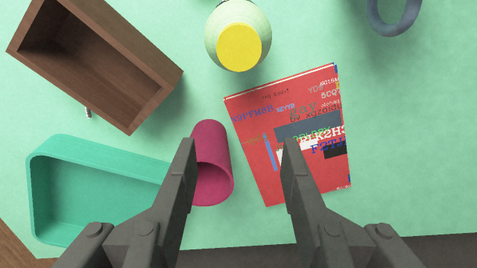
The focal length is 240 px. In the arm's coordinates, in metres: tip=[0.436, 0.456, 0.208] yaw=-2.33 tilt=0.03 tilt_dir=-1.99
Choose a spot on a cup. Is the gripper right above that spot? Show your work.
Cup: at (209, 173)
Spot straight below the gripper: (235, 58)
Error right in the image ≈ -0.033 m
Error up in the image ≈ -0.125 m
Image right, in the arm's axes = (cos(yaw), sin(yaw)) = (cos(-2.33), sin(-2.33)) = (-0.688, -0.725)
Image up, in the arm's axes = (-sin(yaw), cos(yaw)) = (0.725, -0.688)
Move = error right · image right + error up · image up = -0.033 · (-0.688, -0.725) + (-0.125) · (0.725, -0.688) = (-0.068, 0.110) m
Target = tip + move = (0.436, 0.456) + (-0.068, 0.110) = (0.368, 0.566) m
Length of the move = √((-0.068)² + 0.110²) = 0.129 m
Lined up (within 0.02 m)? 0.129 ≥ 0.02, so no
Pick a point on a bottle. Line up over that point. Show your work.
Bottle: at (238, 36)
Spot straight below the gripper: (235, 58)
Error right in the image ≈ 0.000 m
Error up in the image ≈ 0.045 m
Image right, in the arm's axes = (cos(yaw), sin(yaw)) = (cos(-2.33), sin(-2.33)) = (-0.688, -0.725)
Image up, in the arm's axes = (-sin(yaw), cos(yaw)) = (0.725, -0.688)
Move = error right · image right + error up · image up = 0.000 · (-0.688, -0.725) + 0.045 · (0.725, -0.688) = (0.033, -0.031) m
Target = tip + move = (0.436, 0.456) + (0.033, -0.031) = (0.469, 0.425) m
Length of the move = √(0.033² + (-0.031)²) = 0.045 m
Lined up to begin with (within 0.02 m)? 0.045 ≥ 0.02, so no
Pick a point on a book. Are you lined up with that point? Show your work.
Book: at (298, 117)
Spot straight below the gripper: (235, 58)
Error right in the image ≈ 0.079 m
Error up in the image ≈ -0.071 m
Image right, in the arm's axes = (cos(yaw), sin(yaw)) = (cos(-2.33), sin(-2.33)) = (-0.688, -0.725)
Image up, in the arm's axes = (-sin(yaw), cos(yaw)) = (0.725, -0.688)
Move = error right · image right + error up · image up = 0.079 · (-0.688, -0.725) + (-0.071) · (0.725, -0.688) = (-0.106, -0.008) m
Target = tip + move = (0.436, 0.456) + (-0.106, -0.008) = (0.330, 0.448) m
Length of the move = √((-0.106)² + (-0.008)²) = 0.106 m
Lined up (within 0.02 m)? 0.106 ≥ 0.02, so no
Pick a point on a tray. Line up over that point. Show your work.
Tray: at (86, 187)
Spot straight below the gripper: (235, 58)
Error right in the image ≈ -0.232 m
Error up in the image ≈ -0.194 m
Image right, in the arm's axes = (cos(yaw), sin(yaw)) = (cos(-2.33), sin(-2.33)) = (-0.688, -0.725)
Image up, in the arm's axes = (-sin(yaw), cos(yaw)) = (0.725, -0.688)
Move = error right · image right + error up · image up = -0.232 · (-0.688, -0.725) + (-0.194) · (0.725, -0.688) = (0.019, 0.302) m
Target = tip + move = (0.436, 0.456) + (0.019, 0.302) = (0.455, 0.758) m
Length of the move = √(0.019² + 0.302²) = 0.303 m
Lined up to begin with (within 0.02 m)? 0.303 ≥ 0.02, so no
